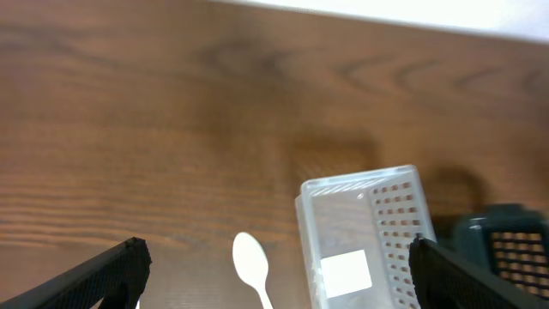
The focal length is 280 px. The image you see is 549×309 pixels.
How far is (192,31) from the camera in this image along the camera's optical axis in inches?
15.32

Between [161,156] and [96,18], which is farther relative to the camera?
[96,18]

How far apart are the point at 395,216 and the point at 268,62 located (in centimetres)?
26.6

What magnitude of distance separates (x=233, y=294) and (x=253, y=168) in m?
0.15

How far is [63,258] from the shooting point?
300mm

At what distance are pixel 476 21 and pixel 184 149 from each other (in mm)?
488

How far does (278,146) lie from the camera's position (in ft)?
1.23

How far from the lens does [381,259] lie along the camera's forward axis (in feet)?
1.18

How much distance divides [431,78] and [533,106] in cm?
19.5

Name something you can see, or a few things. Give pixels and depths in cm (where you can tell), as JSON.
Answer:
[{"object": "clear container", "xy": [360, 232]}, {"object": "spoon", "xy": [250, 261], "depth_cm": 33.4}]

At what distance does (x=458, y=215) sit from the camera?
39.9 cm

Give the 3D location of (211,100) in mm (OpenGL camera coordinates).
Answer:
(-87, 72, -371)

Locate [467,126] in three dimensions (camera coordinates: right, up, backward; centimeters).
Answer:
(29.9, 4.4, -43.4)

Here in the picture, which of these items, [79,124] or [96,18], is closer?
[79,124]

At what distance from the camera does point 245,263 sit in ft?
1.09

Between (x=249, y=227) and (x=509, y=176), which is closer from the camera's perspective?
(x=249, y=227)

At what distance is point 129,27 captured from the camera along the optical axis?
37.5cm

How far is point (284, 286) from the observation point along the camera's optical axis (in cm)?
33.4
